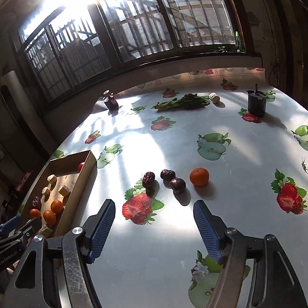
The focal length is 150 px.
What distance separates the spot at (168, 252) from the camera (cm)? Digits only.
16.4
Give me the depth of the red date at (148, 179). Report lengths in cm. Digits only.
25.4
Depth reading at the spot at (104, 132) (cm)? Digits only.
50.3
Determine whether the small orange at (199, 176) or the desk at (239, 147) is closer to the camera.
small orange
Can you measure the red date at (148, 179) to the small orange at (199, 176) (cm)? Digits only.
8.9
